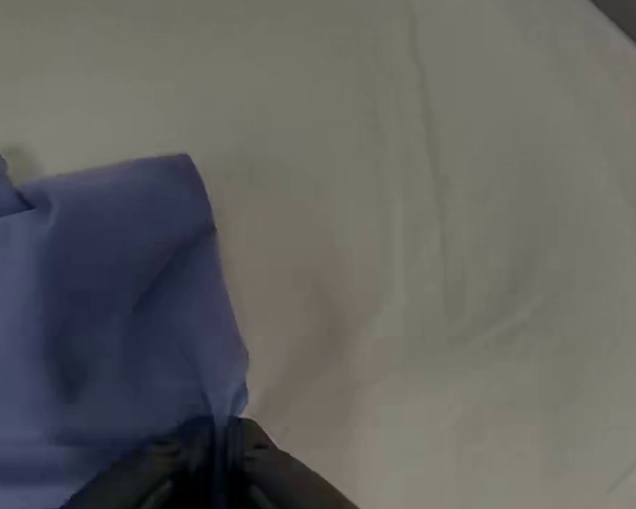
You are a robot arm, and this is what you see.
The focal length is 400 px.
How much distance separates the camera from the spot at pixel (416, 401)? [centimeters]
14.2 cm
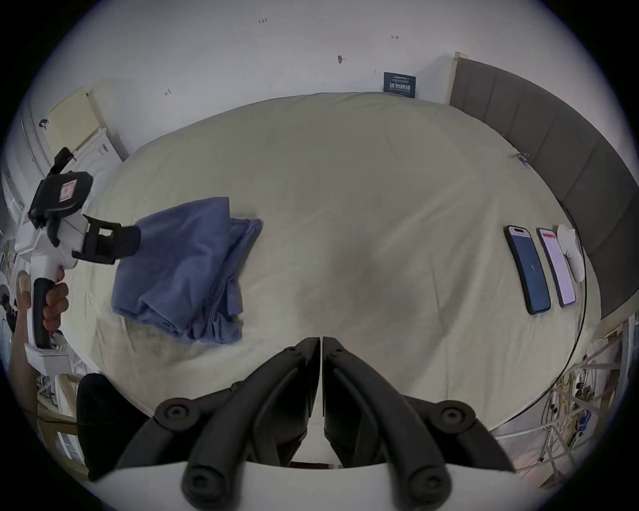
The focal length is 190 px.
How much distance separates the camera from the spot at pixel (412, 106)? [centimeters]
51.0 cm
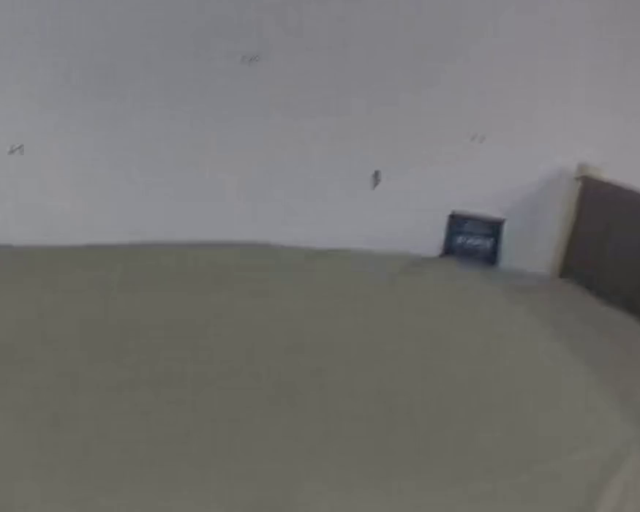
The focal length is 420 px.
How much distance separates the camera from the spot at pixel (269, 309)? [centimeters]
64.0 cm
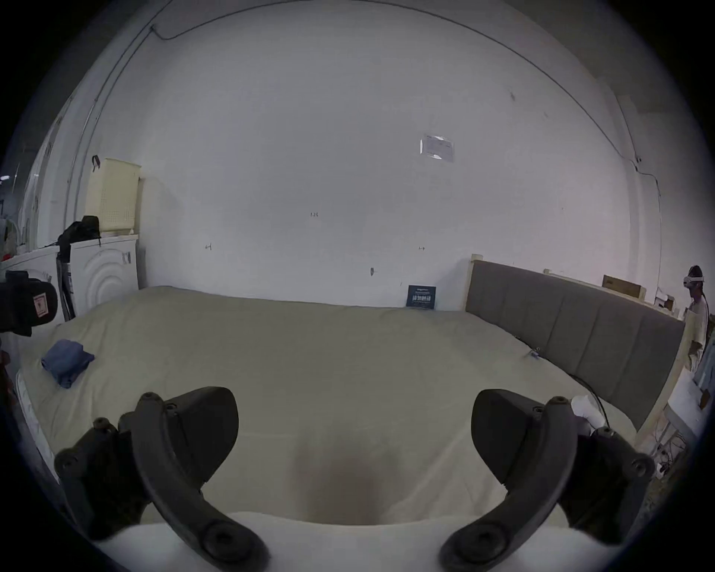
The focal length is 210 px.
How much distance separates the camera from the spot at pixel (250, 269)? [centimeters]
108.7 cm
